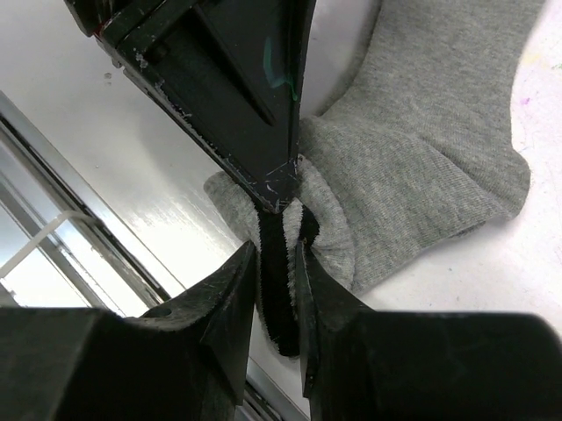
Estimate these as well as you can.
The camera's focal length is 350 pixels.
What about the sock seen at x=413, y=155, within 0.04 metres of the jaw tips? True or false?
false
